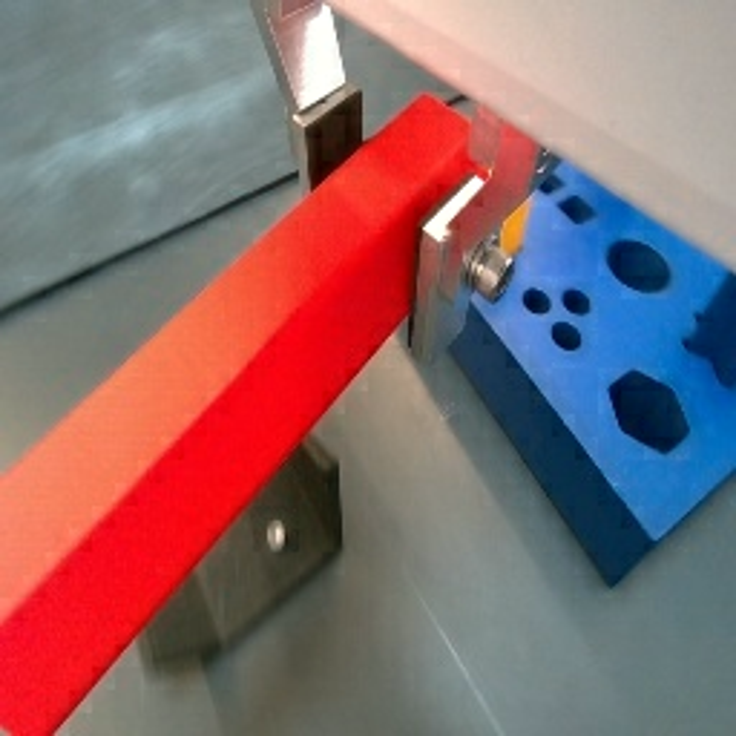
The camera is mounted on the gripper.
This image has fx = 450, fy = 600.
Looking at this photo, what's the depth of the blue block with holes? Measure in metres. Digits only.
0.269
